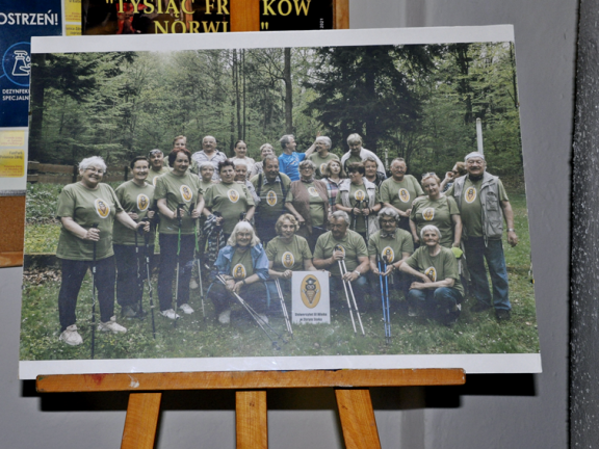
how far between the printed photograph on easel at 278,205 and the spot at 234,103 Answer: 0.135 m
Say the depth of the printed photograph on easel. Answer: 0.703 m
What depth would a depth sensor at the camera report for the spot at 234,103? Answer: 0.724 m
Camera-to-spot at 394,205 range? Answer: 0.707 m
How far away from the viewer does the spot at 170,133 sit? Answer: 0.716 m
